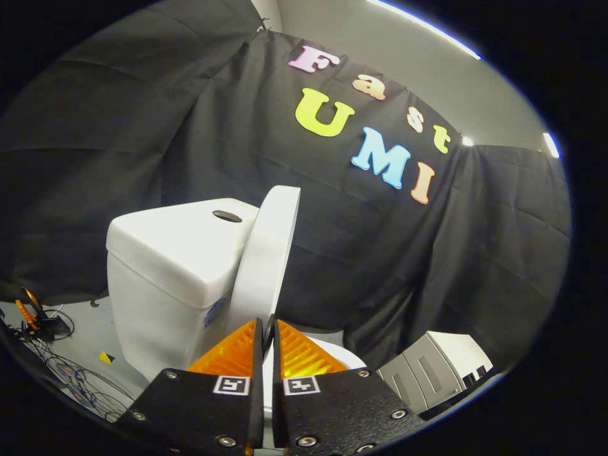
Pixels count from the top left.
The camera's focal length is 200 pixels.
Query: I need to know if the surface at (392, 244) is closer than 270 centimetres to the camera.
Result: Yes
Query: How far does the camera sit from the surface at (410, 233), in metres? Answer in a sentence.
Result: In camera coordinates, the surface at (410, 233) has a depth of 1.267 metres.
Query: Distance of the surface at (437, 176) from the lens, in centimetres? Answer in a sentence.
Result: Along the camera's viewing axis, the surface at (437, 176) is 123.3 centimetres out.
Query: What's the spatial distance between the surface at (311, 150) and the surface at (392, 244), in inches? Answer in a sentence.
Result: Going straight from the surface at (311, 150) to the surface at (392, 244) covers 33.1 inches.
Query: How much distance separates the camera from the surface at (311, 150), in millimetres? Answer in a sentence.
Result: The camera sees the surface at (311, 150) at a depth of 1010 millimetres.
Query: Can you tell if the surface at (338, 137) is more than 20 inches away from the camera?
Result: Yes
